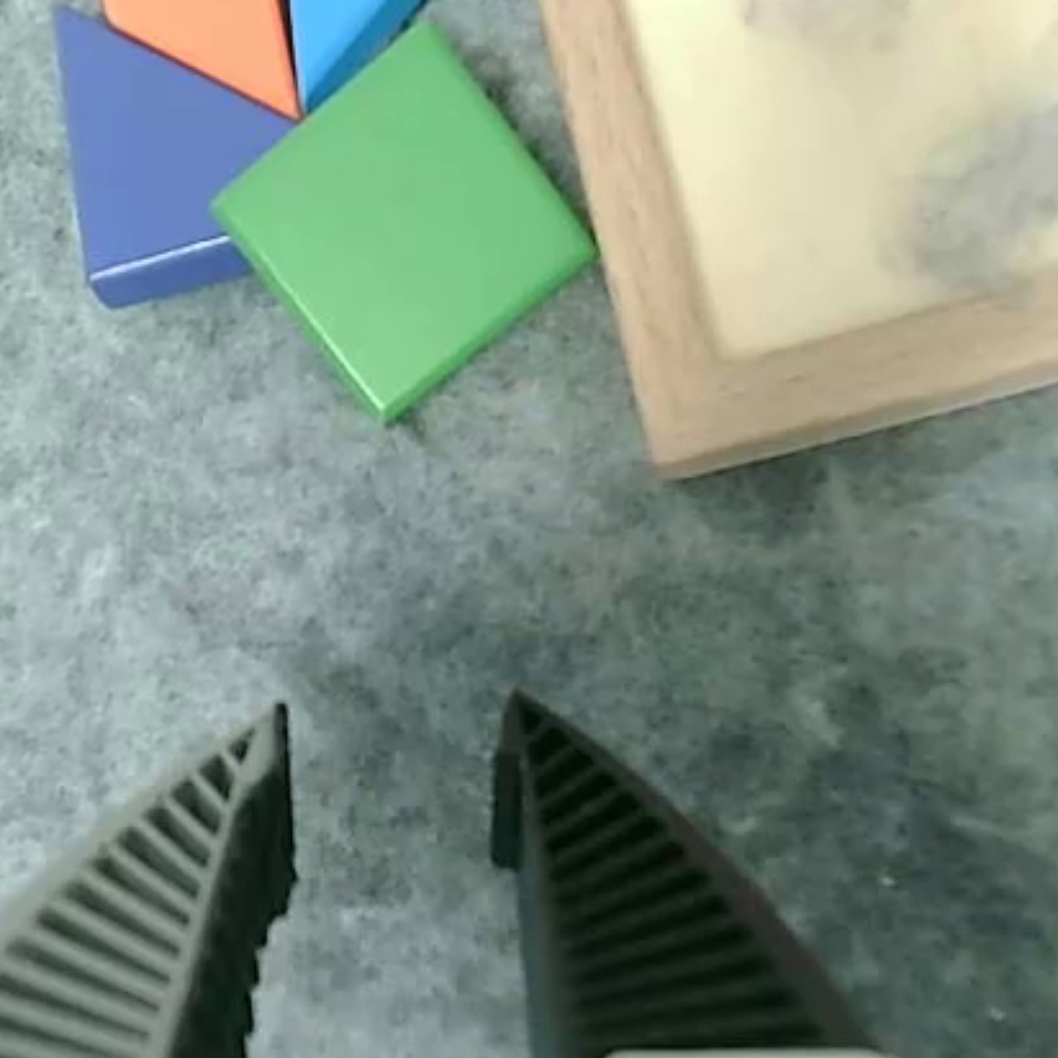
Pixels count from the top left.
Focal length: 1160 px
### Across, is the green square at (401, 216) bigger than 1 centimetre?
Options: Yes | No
Yes

